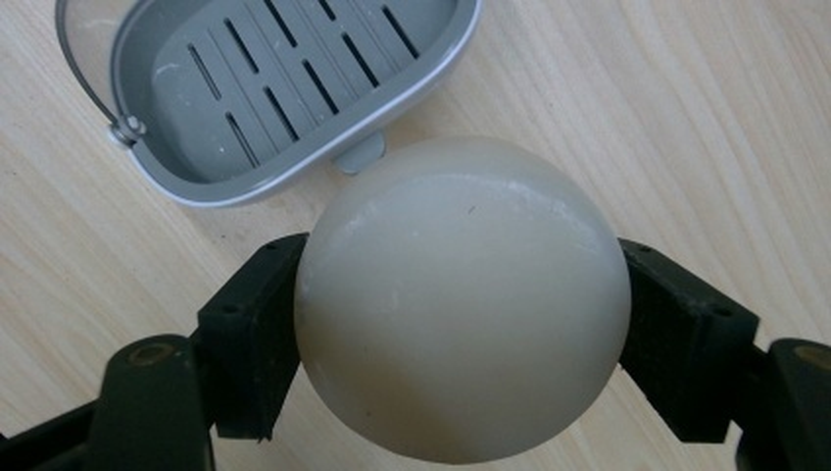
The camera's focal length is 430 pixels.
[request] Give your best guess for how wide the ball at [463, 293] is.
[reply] I'd say 6.3 cm.
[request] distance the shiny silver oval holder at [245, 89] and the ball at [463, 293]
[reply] Looks like 11.9 cm.
